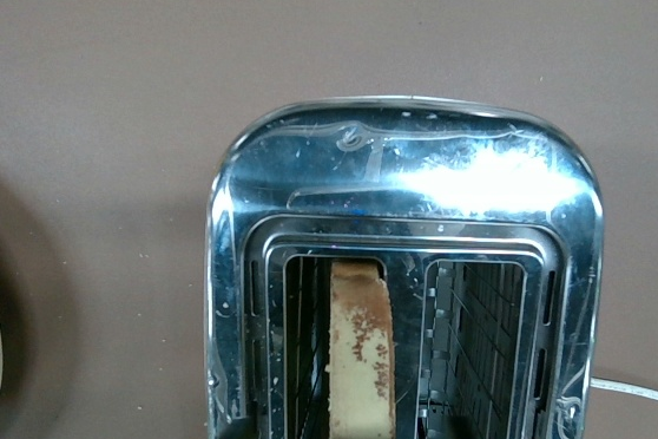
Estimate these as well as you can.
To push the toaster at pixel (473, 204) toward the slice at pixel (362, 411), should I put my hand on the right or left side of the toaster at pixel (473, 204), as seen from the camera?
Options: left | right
right

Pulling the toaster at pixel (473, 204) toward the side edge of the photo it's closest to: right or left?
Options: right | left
right

